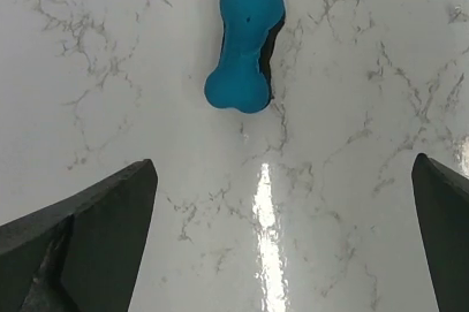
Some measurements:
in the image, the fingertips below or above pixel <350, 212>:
above
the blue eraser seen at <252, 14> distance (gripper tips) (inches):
5
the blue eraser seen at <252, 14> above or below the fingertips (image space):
above
